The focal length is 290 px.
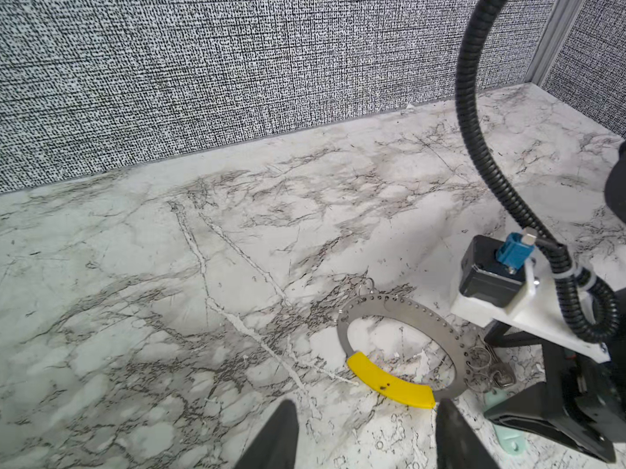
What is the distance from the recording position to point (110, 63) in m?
0.414

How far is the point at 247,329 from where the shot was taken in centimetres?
29.4

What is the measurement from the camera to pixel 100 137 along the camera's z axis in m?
0.459

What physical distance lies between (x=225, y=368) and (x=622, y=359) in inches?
11.46

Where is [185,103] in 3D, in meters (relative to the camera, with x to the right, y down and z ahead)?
(-0.175, -0.174, 0.467)

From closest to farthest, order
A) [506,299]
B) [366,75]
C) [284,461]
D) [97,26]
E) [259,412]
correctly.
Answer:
[284,461], [506,299], [259,412], [97,26], [366,75]

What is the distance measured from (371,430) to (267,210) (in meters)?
0.263

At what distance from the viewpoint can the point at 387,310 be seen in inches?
11.55

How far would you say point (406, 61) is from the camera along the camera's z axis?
0.536 metres

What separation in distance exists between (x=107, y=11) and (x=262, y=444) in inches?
18.45

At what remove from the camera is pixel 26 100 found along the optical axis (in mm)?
412

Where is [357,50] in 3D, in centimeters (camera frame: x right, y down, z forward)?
(7.9, -28.8, 49.9)

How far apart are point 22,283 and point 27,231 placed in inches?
2.79

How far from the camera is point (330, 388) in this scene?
0.252 metres

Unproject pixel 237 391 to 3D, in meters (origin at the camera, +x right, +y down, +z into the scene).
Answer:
(-0.061, 0.125, 0.259)

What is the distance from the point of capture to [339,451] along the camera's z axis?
223 mm

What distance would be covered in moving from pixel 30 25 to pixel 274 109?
268mm

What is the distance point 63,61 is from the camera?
1.315 ft

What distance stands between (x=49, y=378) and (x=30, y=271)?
4.83 inches

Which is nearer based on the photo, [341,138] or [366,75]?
[341,138]

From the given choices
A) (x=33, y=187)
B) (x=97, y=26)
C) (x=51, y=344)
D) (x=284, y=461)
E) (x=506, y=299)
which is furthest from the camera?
(x=33, y=187)

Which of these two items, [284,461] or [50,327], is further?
[50,327]
